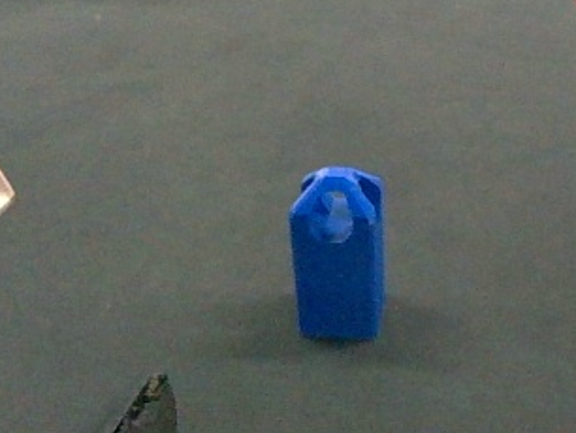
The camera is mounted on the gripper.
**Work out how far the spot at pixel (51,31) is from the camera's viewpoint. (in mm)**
1003

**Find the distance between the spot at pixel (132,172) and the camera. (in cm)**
64.7

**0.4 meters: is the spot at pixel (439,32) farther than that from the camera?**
yes

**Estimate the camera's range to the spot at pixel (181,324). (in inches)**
17.9

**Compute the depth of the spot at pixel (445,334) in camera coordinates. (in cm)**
42.3

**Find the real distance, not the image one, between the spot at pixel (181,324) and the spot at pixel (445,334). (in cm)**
15.2

